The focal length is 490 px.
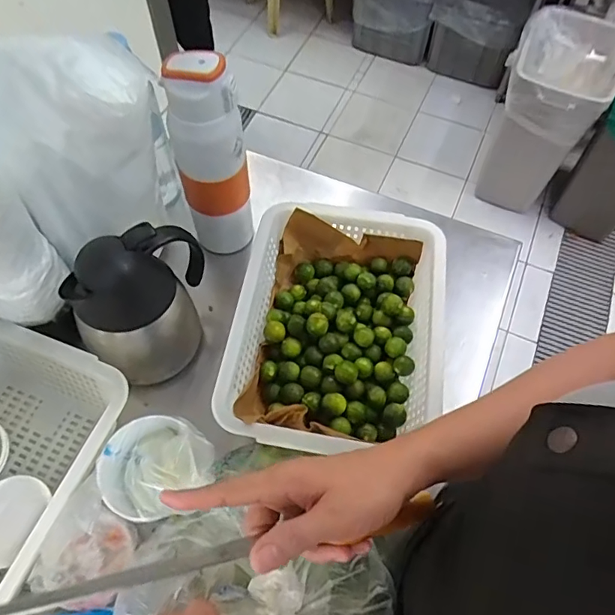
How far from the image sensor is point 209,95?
495 mm

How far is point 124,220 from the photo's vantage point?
56.7cm

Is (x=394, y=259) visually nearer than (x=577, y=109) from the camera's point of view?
Yes

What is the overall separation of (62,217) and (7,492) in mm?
295

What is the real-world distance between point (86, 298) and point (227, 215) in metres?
0.24

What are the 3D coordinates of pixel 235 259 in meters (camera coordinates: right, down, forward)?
(-0.109, -0.073, 0.743)

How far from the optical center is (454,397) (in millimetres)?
644

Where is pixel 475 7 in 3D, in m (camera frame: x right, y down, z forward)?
(0.700, -1.248, 2.051)

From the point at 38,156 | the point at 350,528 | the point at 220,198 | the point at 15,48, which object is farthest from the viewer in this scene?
the point at 220,198

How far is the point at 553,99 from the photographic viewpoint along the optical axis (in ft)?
4.66

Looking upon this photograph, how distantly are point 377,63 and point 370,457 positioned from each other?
2.58 meters

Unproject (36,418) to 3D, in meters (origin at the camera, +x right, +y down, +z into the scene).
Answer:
(-0.327, 0.133, 0.595)

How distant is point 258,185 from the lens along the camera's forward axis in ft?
2.60

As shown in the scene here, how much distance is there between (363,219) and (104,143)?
1.044 feet

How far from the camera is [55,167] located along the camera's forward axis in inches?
18.50

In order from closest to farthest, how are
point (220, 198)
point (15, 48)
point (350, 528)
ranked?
point (350, 528), point (15, 48), point (220, 198)

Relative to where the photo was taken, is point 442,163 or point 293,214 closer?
point 293,214

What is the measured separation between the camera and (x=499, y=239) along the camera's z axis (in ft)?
2.44

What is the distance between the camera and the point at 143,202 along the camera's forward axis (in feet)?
1.93

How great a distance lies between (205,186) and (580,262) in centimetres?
158.4

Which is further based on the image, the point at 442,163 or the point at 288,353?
the point at 442,163

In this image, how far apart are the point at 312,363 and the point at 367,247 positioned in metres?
0.18

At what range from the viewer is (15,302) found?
1.706 ft
